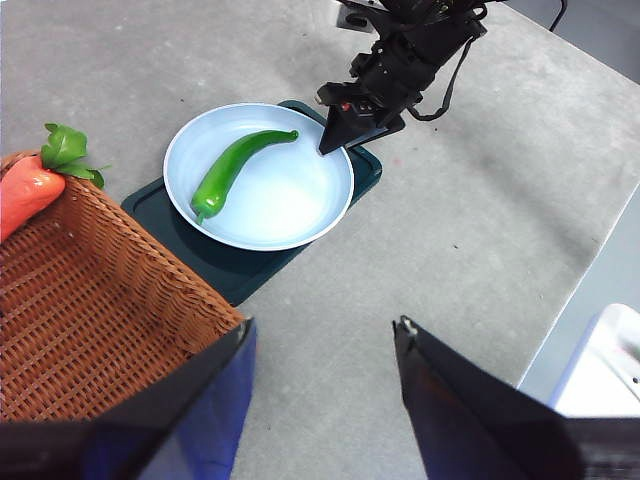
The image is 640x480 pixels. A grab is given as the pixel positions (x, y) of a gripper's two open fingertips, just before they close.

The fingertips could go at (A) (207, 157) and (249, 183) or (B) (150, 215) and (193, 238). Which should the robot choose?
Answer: A

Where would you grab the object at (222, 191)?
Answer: [[213, 154], [251, 175]]

